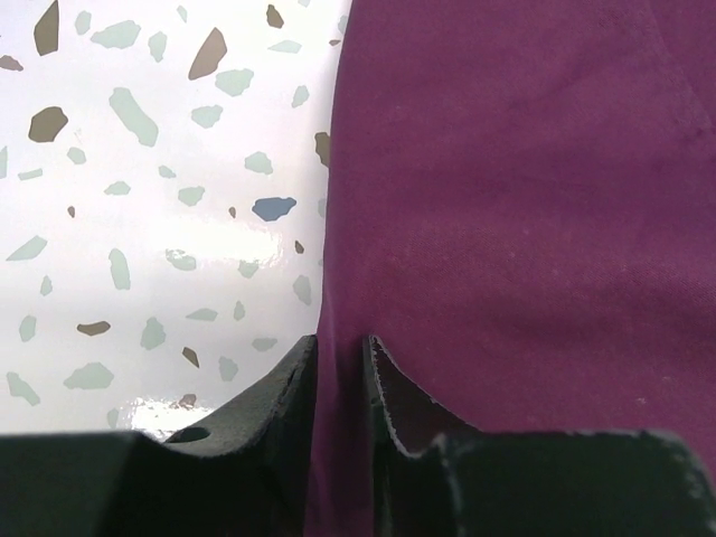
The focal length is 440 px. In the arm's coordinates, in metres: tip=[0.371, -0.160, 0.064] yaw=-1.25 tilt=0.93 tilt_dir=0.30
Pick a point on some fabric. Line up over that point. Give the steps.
Fabric: pixel (520, 237)
Spot straight below the gripper: (341, 339)
Offset right in the picture: about 0.076 m
Offset up in the picture: about 0.043 m
Picture right, in the arm's axes = (cos(yaw), sin(yaw)) = (cos(-1.25), sin(-1.25)) = (0.315, -0.949)
Picture up, in the arm's axes = (-sin(yaw), cos(yaw)) = (0.949, 0.315)
Move = offset right * picture right + offset up * picture up = 0.076 * (0.315, -0.949) + 0.043 * (0.949, 0.315) = (0.065, -0.059) m
Goal = tip + move = (0.371, -0.160) + (0.065, -0.059) = (0.436, -0.219) m
Length of the move = sqrt(0.065^2 + (-0.059)^2) = 0.088 m
Already lined up (within 0.02 m)? 0.088 >= 0.02, so no
